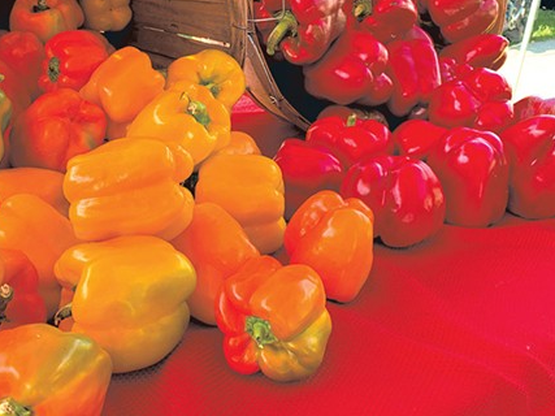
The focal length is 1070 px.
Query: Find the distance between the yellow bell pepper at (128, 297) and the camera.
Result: 26 inches.
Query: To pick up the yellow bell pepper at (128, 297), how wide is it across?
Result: 4 inches or so.
